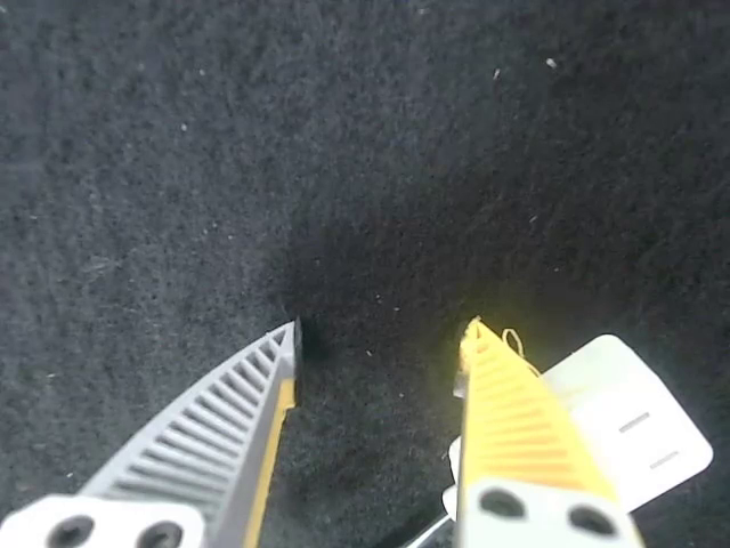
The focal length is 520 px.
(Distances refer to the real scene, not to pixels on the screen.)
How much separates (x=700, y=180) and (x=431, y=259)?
0.06 m

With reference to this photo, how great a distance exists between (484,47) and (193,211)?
72 mm

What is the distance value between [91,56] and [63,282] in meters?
0.05

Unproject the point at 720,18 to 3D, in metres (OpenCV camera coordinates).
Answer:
(0.076, -0.051, 0.106)

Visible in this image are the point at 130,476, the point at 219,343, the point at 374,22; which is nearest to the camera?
the point at 130,476

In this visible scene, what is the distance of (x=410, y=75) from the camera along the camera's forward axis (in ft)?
0.36

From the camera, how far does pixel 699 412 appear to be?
133 millimetres

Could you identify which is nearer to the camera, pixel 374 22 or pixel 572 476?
pixel 572 476

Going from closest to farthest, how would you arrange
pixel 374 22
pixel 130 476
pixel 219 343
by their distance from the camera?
1. pixel 130 476
2. pixel 374 22
3. pixel 219 343

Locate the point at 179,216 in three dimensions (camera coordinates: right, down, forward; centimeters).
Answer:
(-3.9, -1.1, 11.9)

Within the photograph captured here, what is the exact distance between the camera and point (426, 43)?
107 mm

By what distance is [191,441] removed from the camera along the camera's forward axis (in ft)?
0.27

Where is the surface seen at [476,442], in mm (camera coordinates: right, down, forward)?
(21, 29, 86)

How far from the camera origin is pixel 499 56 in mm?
108

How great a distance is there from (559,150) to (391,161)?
0.04 meters

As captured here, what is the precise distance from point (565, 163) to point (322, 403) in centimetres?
8.2

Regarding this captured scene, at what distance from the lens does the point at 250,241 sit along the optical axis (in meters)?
0.12

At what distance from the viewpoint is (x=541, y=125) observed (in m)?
0.11

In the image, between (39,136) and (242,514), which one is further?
(39,136)

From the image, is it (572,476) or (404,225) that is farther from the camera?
(404,225)

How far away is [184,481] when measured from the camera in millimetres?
77

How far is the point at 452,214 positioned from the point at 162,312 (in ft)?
0.24

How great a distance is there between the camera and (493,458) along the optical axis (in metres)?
0.08
